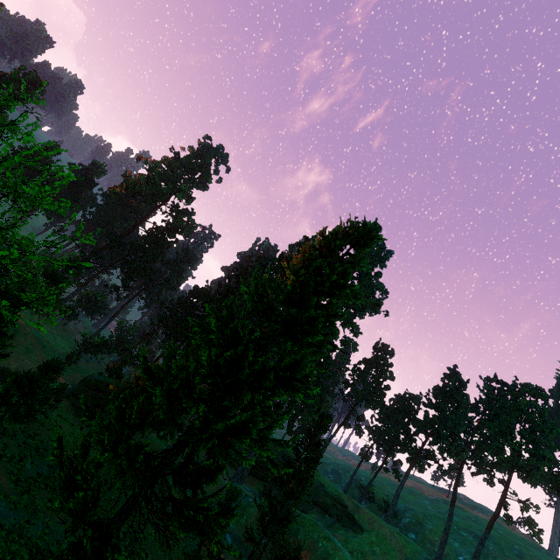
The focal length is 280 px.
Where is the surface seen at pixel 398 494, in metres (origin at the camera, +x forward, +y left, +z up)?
(46.69, -19.77, -35.82)

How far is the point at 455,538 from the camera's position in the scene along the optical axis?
54594 millimetres

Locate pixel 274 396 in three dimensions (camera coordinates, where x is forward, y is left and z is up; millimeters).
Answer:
(10523, 214, -4390)

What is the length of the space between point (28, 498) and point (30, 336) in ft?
93.3

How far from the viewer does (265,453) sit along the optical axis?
10.2m

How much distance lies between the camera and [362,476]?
223 ft

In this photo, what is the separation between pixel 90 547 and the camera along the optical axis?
7.33m

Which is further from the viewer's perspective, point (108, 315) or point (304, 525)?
point (108, 315)

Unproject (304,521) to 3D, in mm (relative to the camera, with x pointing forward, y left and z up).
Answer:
(33344, -2865, -28811)

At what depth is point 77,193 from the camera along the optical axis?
6469cm

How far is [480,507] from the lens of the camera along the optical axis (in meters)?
75.2

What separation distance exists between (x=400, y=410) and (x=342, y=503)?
22.3m

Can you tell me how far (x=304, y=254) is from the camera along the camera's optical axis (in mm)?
14531

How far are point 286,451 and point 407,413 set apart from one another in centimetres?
2556

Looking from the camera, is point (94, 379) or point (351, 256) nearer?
point (351, 256)

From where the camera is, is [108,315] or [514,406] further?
[108,315]

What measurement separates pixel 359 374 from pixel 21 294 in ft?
190

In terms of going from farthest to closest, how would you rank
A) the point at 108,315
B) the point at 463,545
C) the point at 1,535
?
the point at 108,315
the point at 463,545
the point at 1,535

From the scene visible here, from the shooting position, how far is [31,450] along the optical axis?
20344 mm

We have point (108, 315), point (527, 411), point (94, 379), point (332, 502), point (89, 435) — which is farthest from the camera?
point (108, 315)

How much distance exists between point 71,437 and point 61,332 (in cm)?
3459

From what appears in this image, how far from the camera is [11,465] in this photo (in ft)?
58.2

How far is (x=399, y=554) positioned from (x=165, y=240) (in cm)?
6736
